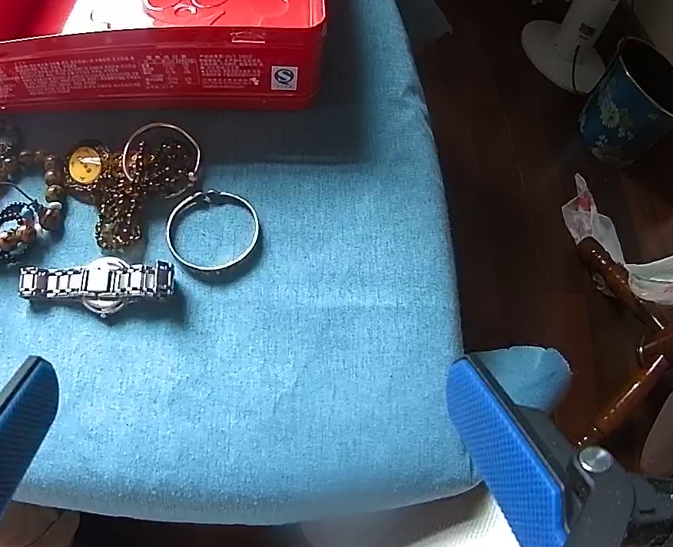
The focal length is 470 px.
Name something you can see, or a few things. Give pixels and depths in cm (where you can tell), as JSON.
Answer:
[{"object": "steel watch", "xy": [97, 281], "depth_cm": 21.5}, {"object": "silver bangle", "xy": [213, 237]}]

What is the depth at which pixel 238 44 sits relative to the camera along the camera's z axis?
225mm

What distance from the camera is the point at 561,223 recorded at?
90.2cm

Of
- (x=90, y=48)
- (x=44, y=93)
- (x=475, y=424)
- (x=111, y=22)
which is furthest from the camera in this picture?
(x=111, y=22)

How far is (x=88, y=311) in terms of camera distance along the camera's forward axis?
0.218 m

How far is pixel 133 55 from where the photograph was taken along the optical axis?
222mm

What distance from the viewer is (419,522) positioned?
0.259 metres

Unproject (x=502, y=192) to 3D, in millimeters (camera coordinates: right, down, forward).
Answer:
(345, -157, 915)

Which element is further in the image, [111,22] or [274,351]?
[111,22]

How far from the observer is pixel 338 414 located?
218 mm

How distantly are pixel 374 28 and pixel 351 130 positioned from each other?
0.335 ft

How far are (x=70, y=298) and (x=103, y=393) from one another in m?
0.054

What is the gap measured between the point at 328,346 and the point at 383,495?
0.081m

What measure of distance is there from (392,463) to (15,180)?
0.270 m

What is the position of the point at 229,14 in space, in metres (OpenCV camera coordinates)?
(-0.074, -0.192, 0.305)

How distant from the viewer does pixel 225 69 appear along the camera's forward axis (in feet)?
0.789

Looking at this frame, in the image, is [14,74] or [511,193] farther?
[511,193]

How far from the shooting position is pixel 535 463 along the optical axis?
77 millimetres
